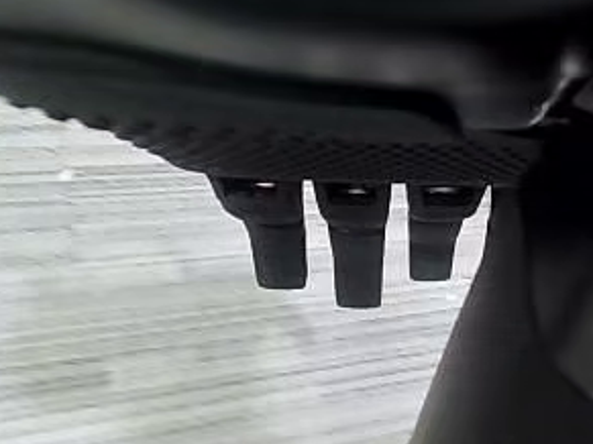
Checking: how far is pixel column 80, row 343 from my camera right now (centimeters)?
63.9 cm
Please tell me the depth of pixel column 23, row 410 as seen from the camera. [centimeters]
61.2 cm
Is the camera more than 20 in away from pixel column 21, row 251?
yes
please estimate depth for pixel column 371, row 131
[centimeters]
7.3 cm
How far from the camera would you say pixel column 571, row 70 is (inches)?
2.3 in
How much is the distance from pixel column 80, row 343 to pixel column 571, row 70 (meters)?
0.637 m
